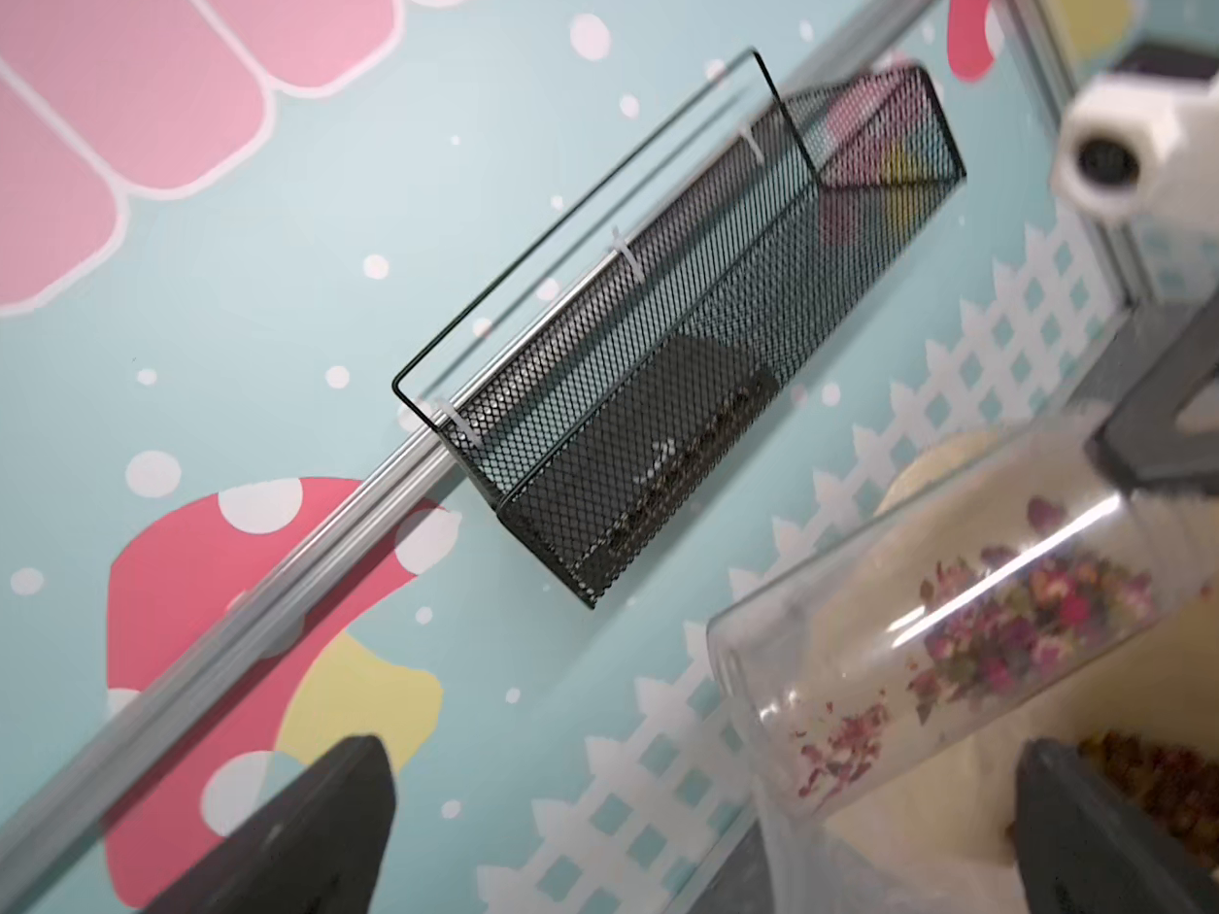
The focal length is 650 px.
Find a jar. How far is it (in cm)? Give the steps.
Position in the image: (1020, 567)
Opposite edges: (740, 734), (1134, 493)
Span in pixels = √((1134 - 740)² + (734 - 493)²) = 462 px
Physical span ≈ 10.7 cm
Depth = focal length · physical span / span in pixels = 650 · 10.7 / 462 = 15.1 cm
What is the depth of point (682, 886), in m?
0.60
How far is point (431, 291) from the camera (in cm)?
47.3
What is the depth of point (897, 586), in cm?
15.9
